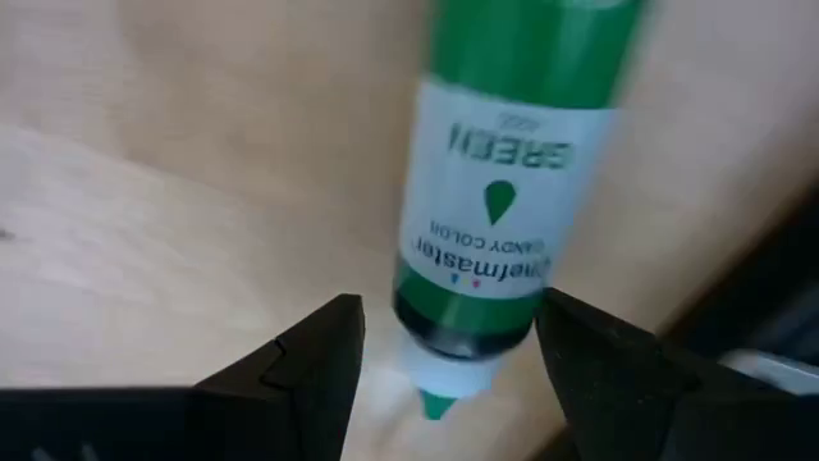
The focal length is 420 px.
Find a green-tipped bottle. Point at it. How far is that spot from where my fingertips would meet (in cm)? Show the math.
Where the fingertips would meet: at (452, 303), depth ≈ 10.9 cm
Green-tipped bottle: at (527, 55), depth ≈ 6.3 cm
Forward = object depth − fingertip depth = 6.3 − 10.9 = -4.6 cm
Right of the fingertips ≈ 0.7 cm
Down from the fingertips ≈ -4.5 cm
Total distance = √(forward² + right² + down²) = √((-4.6)² + 0.7² + (-4.5)²) = 6.5 cm
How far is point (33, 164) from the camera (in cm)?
10.0
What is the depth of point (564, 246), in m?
0.12
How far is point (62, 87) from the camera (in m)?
0.09
